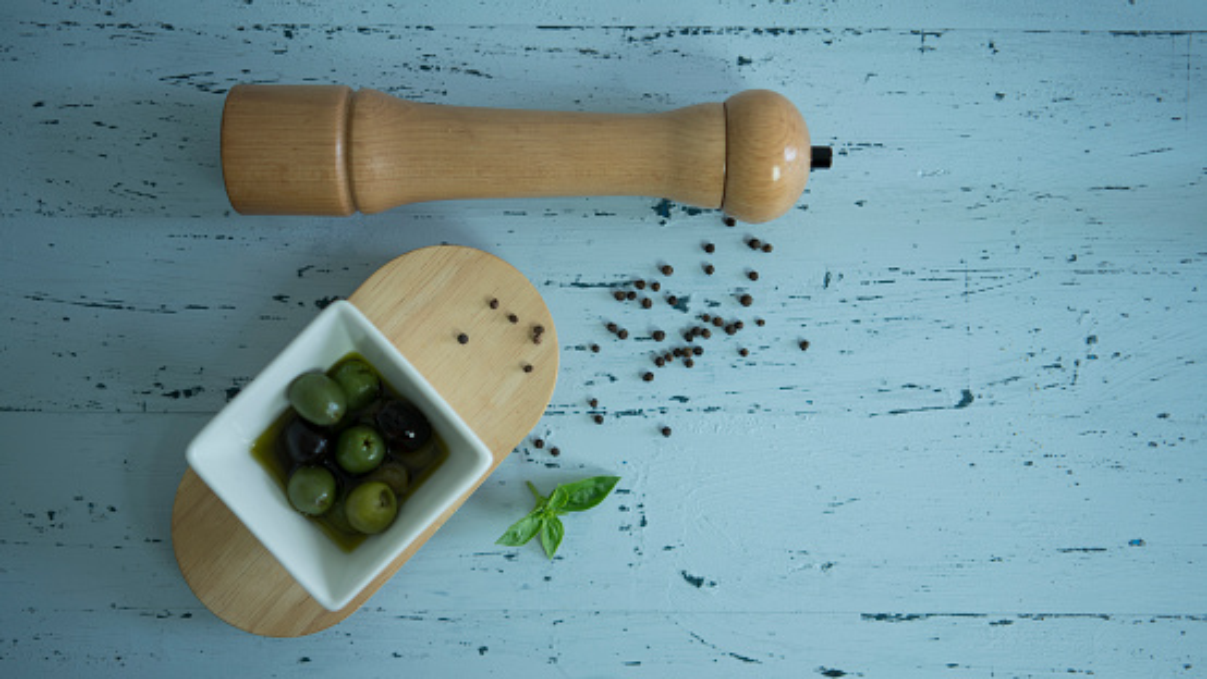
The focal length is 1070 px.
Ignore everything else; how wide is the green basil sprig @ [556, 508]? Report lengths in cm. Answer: 2.6 centimetres
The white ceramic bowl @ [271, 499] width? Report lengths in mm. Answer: 98 millimetres
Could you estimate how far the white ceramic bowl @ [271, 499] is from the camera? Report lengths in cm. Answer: 39.7 centimetres
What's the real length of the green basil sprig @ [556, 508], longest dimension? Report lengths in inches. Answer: 2.3 inches
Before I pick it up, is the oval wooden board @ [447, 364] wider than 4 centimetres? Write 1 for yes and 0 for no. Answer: 1
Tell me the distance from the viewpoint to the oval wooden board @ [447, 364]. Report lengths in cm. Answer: 43.3 centimetres
